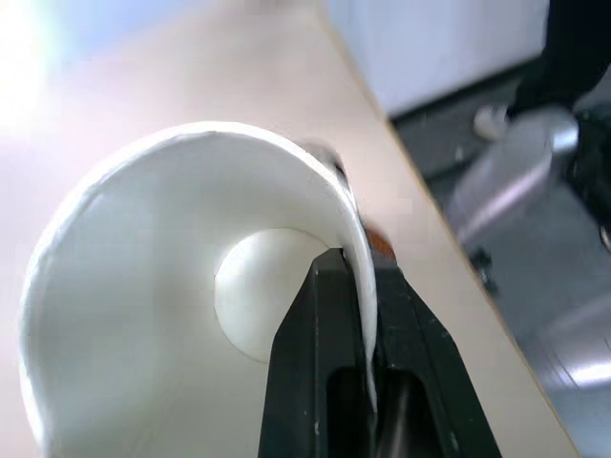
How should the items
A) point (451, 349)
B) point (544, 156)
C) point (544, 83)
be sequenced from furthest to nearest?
point (544, 83), point (544, 156), point (451, 349)

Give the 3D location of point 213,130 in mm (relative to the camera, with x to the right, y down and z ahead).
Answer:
(-15, -16, 61)

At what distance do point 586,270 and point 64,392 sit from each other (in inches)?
45.25

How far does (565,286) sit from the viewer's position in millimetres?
935

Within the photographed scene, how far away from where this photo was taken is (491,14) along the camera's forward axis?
0.908m

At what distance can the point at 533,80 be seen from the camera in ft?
3.130

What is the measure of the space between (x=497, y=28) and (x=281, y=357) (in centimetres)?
114.2

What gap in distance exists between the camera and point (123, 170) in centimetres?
6.7

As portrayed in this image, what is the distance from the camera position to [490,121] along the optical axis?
1032 millimetres

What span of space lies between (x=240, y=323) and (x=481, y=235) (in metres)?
0.458

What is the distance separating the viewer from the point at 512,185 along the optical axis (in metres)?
0.427

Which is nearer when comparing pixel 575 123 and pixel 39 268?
pixel 39 268

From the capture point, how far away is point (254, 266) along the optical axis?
12.6cm

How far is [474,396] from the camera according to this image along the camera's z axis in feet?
0.190

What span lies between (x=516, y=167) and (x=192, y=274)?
16.38 inches

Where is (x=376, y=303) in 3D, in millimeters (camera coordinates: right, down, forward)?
(12, 12, 64)

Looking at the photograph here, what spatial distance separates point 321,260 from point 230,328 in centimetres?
6.2

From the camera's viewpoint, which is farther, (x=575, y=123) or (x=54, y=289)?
(x=575, y=123)

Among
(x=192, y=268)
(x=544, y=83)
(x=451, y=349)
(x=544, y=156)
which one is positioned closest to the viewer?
(x=451, y=349)

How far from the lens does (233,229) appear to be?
11.9 cm

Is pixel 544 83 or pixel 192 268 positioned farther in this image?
pixel 544 83

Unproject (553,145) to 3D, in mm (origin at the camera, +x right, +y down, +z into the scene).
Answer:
(265, -91, 396)
